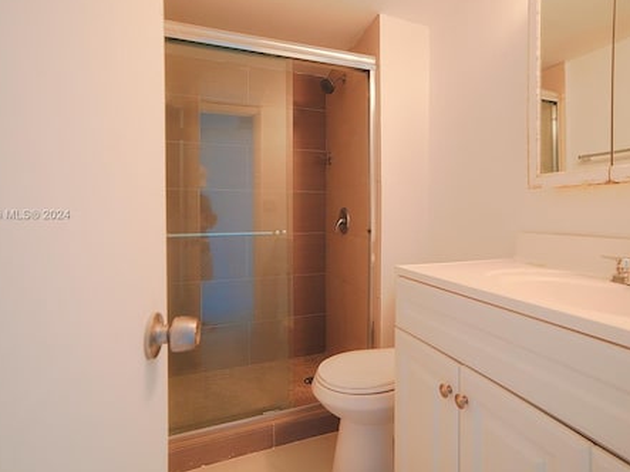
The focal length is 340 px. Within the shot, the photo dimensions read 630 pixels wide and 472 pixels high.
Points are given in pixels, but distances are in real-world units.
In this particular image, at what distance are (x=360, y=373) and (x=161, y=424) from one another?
2.84 ft

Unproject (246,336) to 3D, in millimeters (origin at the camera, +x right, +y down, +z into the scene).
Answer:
(-346, 518, 1838)

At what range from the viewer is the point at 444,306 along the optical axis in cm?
85

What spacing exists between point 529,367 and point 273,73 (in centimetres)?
164

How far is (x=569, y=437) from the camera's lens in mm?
556

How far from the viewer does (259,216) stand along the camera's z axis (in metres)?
1.79

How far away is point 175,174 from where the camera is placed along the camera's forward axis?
166cm

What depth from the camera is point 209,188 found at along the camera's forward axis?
5.62 ft

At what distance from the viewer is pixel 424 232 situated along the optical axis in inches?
67.4

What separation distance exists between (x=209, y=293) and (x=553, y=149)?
163cm

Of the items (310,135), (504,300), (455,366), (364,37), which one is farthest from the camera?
(310,135)

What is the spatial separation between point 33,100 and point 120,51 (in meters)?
0.16

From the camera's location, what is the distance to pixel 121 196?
447 millimetres

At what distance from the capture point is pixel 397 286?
3.45 feet

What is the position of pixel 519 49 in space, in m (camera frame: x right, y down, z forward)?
(0.76, -0.69, 1.13)

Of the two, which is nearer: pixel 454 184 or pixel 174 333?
pixel 174 333

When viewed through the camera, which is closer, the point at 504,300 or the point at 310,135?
the point at 504,300

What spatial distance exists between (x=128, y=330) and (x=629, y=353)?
70 centimetres

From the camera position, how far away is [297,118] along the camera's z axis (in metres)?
2.33

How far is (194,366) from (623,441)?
1.67 m

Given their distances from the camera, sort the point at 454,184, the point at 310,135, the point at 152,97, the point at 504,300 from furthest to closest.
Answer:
1. the point at 310,135
2. the point at 454,184
3. the point at 504,300
4. the point at 152,97

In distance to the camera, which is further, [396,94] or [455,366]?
[396,94]

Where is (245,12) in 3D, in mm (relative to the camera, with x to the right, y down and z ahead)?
(-336, -1108, 1619)
